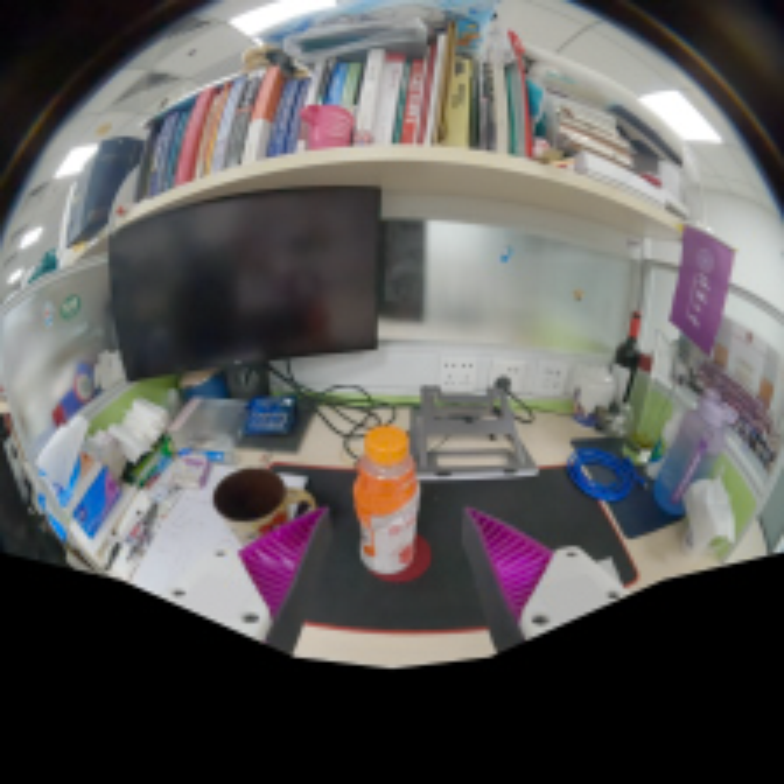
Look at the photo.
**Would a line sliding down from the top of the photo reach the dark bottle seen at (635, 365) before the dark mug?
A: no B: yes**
B

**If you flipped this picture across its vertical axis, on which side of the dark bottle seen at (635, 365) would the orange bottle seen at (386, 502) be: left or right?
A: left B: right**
B

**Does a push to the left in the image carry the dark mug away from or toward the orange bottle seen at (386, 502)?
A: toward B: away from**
B

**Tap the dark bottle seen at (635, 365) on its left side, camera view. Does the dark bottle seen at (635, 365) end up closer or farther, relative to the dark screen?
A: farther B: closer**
A

